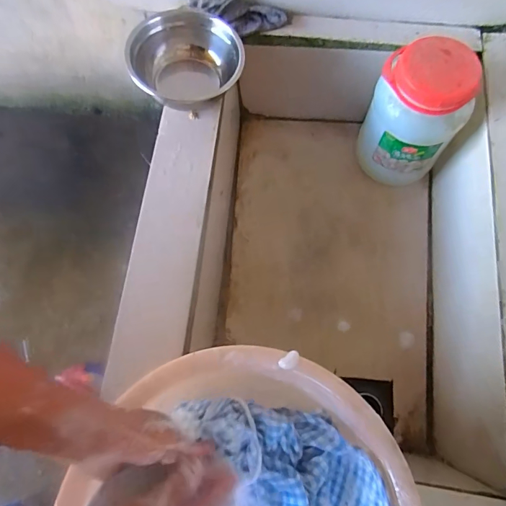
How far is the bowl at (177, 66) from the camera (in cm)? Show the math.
Endpoints: (125, 60), (245, 60)
Real size ≈ 20.6 cm
Size in the image = 245 - 125 = 120 px
Focal length ≈ 410 px
Depth = focal length × real size / size in the image = 410 × 20.6 / 120 = 70.4 cm
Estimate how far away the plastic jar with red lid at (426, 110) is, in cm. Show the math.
Endpoints: (446, 36), (393, 185)
Real size ≈ 31.3 cm
Size in the image = √((446 - 393)² + (185 - 36)²) = 158 px
Depth = focal length × real size / size in the image = 410 × 31.3 / 158 = 81.2 cm
